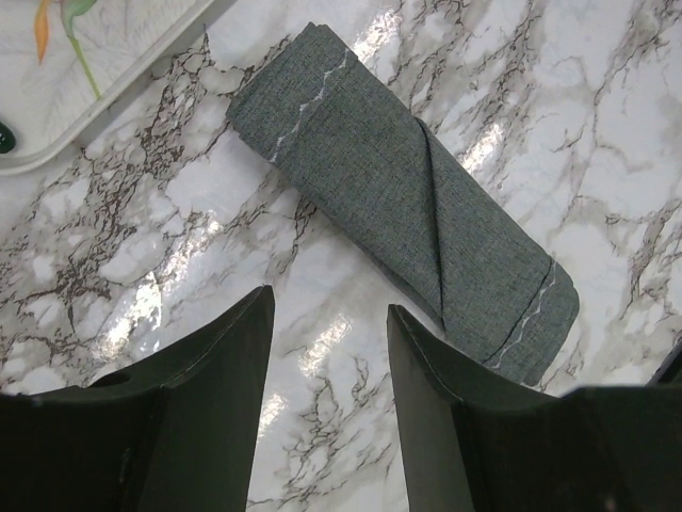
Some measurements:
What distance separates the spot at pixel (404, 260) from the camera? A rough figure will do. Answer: 10 inches.
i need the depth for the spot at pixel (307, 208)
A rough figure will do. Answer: 10 inches.
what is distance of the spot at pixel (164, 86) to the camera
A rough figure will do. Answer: 9 inches.
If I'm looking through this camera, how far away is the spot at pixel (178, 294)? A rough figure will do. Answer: 10 inches.
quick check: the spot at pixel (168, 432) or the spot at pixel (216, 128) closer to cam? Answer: The spot at pixel (168, 432).
